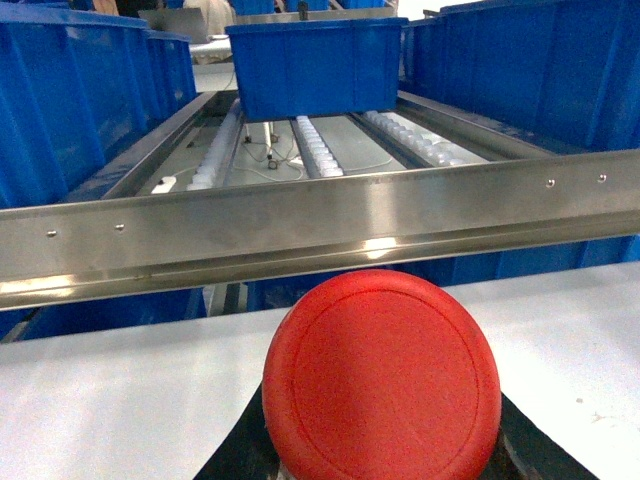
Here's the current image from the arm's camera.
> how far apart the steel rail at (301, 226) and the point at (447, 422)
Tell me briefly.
roughly 0.326 m
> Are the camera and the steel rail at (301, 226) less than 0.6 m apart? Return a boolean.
true
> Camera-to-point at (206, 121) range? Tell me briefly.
0.886 m, roughly.
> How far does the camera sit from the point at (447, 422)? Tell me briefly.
Roughly 0.063 m from the viewpoint.
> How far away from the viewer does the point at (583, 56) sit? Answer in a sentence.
The point at (583, 56) sits about 0.431 m away.
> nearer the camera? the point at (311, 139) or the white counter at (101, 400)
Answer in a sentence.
The white counter at (101, 400) is the nearer one.
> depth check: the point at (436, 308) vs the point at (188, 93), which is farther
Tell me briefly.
Farther: the point at (188, 93)
